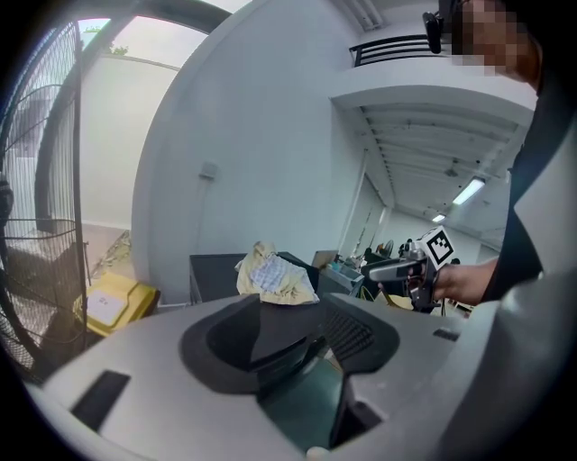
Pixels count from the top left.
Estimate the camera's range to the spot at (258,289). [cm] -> 41.1
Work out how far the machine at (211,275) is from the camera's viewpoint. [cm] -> 43.8
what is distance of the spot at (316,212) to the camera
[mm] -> 1442
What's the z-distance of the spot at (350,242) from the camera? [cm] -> 303.2
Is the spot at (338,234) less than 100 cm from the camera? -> No.
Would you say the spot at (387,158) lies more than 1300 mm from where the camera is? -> Yes.
